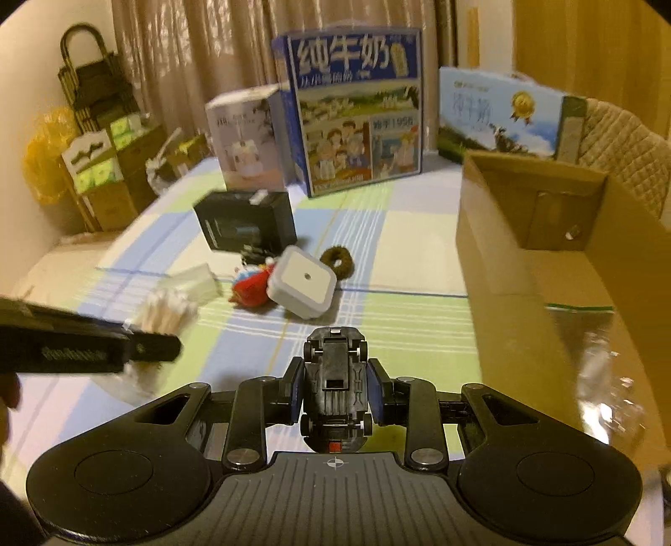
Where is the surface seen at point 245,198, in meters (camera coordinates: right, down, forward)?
(-0.108, -0.114, 0.368)

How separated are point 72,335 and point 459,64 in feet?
4.920

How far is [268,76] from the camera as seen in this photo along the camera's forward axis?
4.036 ft

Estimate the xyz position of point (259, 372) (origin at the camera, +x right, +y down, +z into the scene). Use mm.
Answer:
(-68, 75, 279)

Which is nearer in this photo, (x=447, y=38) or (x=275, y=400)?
(x=275, y=400)

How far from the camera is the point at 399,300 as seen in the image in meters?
0.329

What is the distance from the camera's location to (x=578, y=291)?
29.9 centimetres

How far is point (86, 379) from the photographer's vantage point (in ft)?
0.915

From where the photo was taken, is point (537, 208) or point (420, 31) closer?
point (537, 208)

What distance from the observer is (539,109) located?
1.144 feet

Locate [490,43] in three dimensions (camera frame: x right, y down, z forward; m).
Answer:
(0.419, -0.664, 0.566)

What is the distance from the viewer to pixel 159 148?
115.3 cm

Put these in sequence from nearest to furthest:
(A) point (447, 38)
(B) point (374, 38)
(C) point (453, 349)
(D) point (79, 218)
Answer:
(C) point (453, 349), (B) point (374, 38), (A) point (447, 38), (D) point (79, 218)

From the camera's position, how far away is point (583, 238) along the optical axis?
33.1 cm

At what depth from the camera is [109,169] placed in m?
0.904

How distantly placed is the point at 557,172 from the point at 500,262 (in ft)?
0.682

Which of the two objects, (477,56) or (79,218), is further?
(79,218)

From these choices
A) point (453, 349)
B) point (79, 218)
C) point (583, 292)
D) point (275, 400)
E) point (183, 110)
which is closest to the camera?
point (275, 400)

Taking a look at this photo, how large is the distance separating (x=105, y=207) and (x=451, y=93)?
131.2cm

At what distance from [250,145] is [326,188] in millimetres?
159

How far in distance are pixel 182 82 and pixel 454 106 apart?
155.4 centimetres

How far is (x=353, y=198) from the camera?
1.627 ft

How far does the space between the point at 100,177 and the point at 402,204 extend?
3.757 feet
